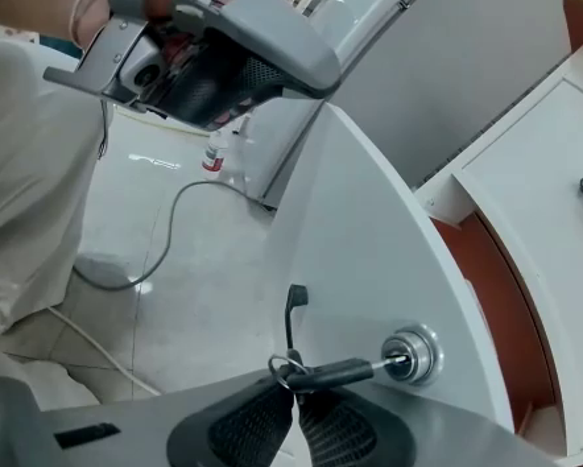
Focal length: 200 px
Q1. Camera distance of the point at <141, 257>? In mm, please.
A1. 391

Q2. Let me check the distance from the point at <187, 263> to the point at <220, 220>. In mm, please.
A2. 174

Q3. Does the point at <431, 197> lie beyond 110 millimetres of the camera? (Y/N)
A3. Y

Q4. How far apart are the point at <256, 87> and the point at <172, 388> in real space, point to point? In mm, please.
A4. 451

Q5. Tell me the distance from the viewpoint to the point at <354, 90>. In mm, please.
A5. 419

Q6. Estimate the real-world distance between the point at <141, 257> and the point at <431, 197>. In mm, please.
A6. 549

